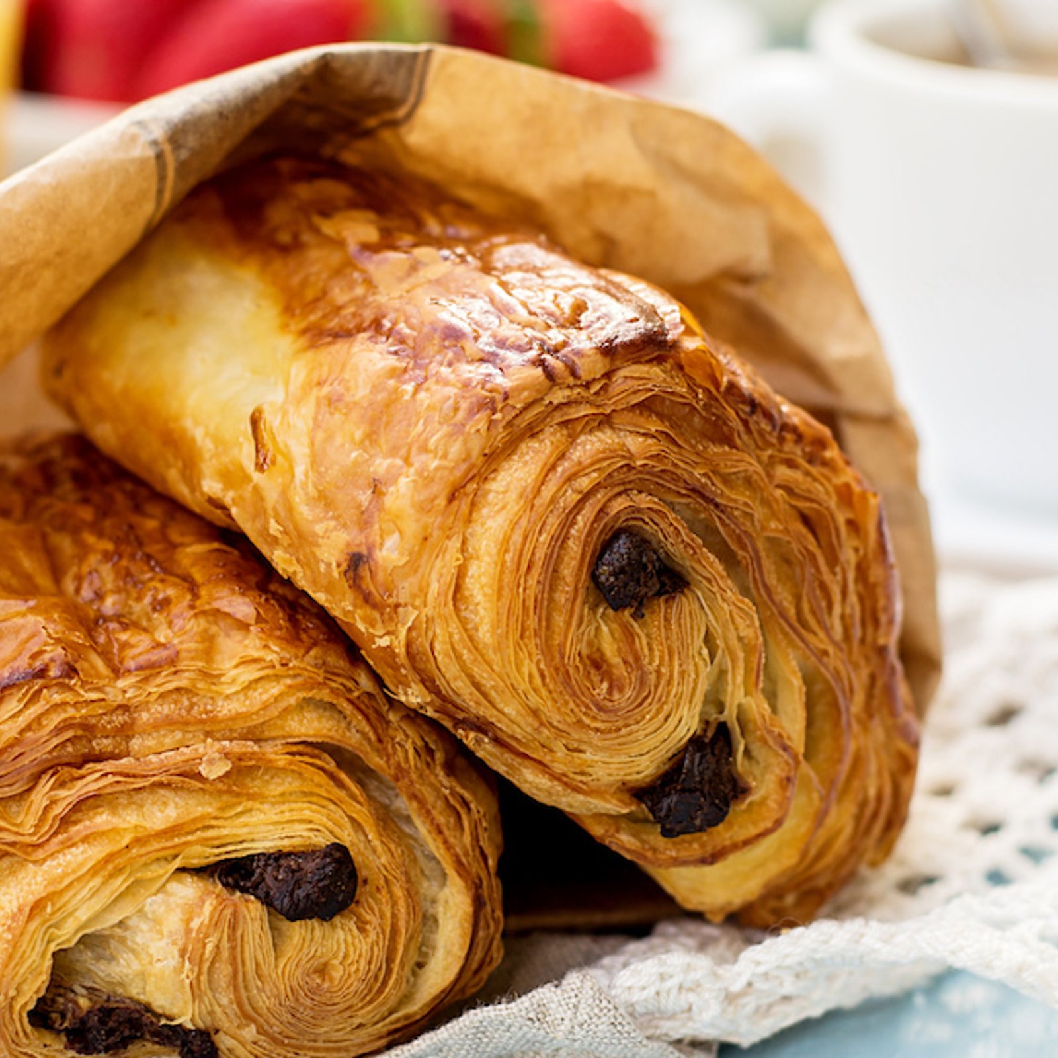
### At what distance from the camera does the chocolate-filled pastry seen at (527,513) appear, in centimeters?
25.3 cm

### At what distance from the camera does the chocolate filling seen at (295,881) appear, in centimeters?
26.1 cm

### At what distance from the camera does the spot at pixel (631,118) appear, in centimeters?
31.2 cm

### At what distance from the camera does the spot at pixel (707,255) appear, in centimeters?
32.1 cm

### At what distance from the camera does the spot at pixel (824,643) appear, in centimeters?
28.4 cm

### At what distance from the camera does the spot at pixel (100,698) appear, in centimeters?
25.9 cm

